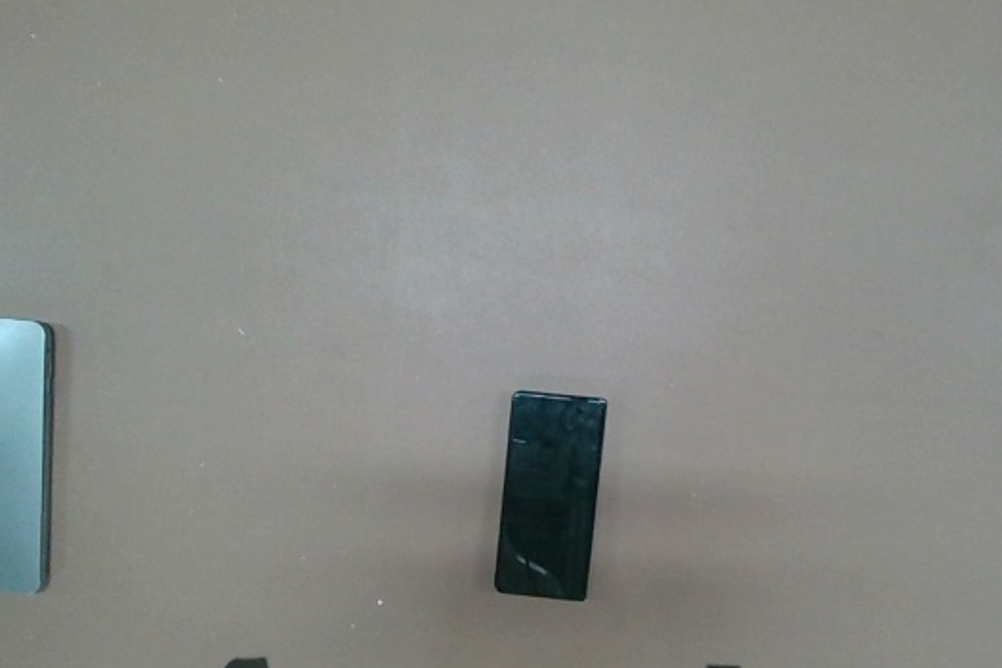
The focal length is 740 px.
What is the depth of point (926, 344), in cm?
55.8
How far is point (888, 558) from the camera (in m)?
0.57
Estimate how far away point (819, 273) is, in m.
0.55
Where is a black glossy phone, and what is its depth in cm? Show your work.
Pixel: (558, 430)
Endpoints: (540, 597), (560, 395)
Size in pixels = sqrt((560 - 540)**2 + (597 - 395)**2) = 203 px
True size ~ 15.5 cm
Depth = focal length * true size / size in pixels = 740 * 15.5 / 203 = 56.5 cm
